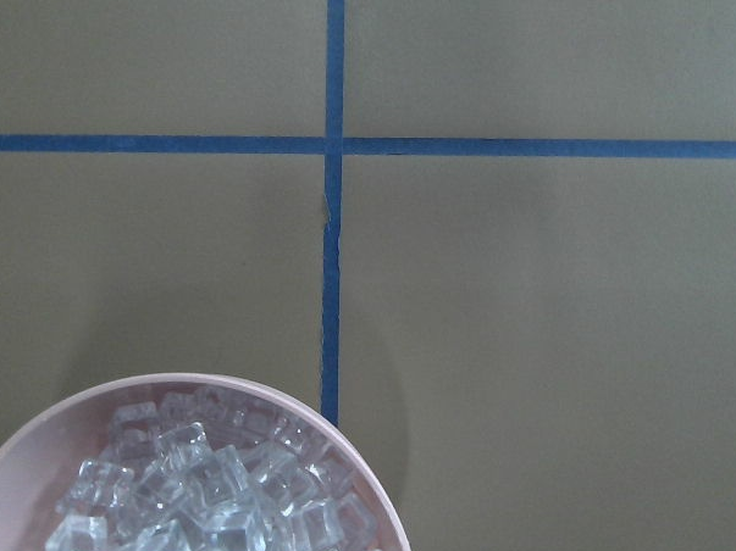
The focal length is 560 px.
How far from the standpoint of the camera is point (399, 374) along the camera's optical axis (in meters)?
0.33

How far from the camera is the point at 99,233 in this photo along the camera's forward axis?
1.083 ft

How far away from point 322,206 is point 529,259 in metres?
0.12

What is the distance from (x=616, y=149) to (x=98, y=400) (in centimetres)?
30.4

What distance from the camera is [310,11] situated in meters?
0.33

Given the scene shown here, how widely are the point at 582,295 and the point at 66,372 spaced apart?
306 mm

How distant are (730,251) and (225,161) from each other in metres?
0.30

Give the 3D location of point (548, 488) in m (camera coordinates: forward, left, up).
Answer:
(0.330, -0.105, -0.124)

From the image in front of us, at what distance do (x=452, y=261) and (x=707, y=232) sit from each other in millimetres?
149

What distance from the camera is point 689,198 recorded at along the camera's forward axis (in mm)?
328

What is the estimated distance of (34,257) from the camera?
0.33m

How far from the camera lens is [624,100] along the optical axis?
32.8 cm

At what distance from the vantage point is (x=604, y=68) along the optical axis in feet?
1.08

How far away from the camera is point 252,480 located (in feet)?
0.89

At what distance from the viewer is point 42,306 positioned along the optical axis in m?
0.33

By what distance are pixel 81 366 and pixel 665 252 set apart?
34.8 centimetres

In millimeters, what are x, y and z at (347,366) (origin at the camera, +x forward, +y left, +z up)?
(330, 12, -53)

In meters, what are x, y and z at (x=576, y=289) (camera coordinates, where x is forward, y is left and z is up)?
(0.329, -0.121, -0.008)
